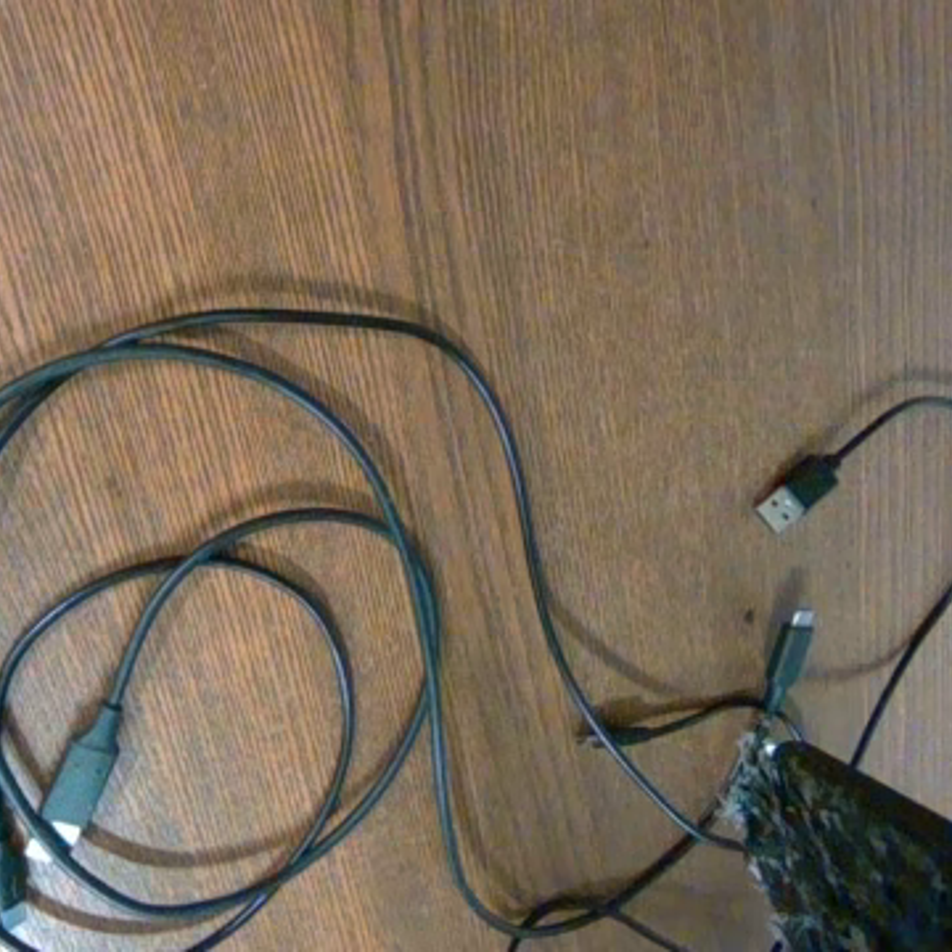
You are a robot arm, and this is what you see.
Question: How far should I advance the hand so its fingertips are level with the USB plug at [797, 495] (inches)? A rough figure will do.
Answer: Something like 8 inches.

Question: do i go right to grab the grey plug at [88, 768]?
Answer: nope

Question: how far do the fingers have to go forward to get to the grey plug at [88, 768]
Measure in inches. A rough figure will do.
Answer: About 4 inches, forward only.

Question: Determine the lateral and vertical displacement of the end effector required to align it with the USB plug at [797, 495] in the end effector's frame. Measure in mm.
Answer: You'd move 159 millimeters to the right and 72 millimeters down.

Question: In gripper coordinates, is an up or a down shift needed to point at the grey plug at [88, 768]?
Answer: Move the gripper down.

